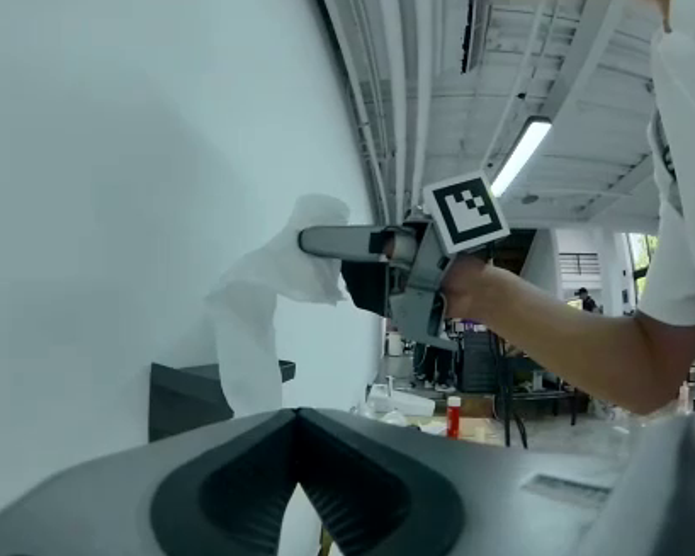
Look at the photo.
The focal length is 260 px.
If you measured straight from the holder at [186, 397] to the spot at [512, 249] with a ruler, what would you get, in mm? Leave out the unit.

5229

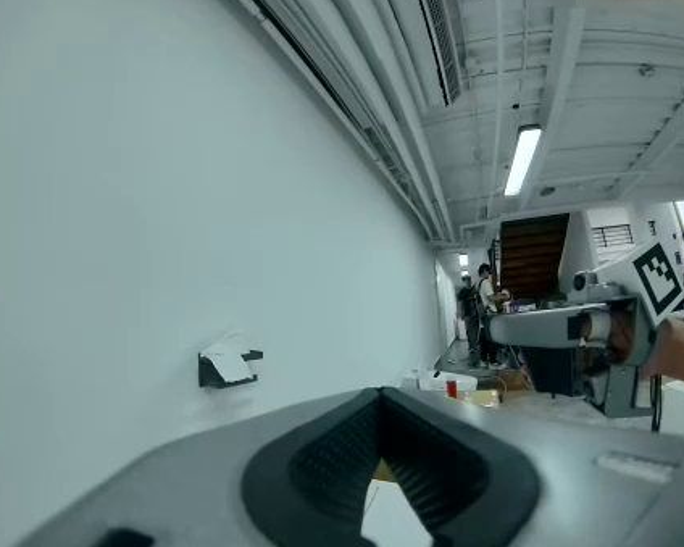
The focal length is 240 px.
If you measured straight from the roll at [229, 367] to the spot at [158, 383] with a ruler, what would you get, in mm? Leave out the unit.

207

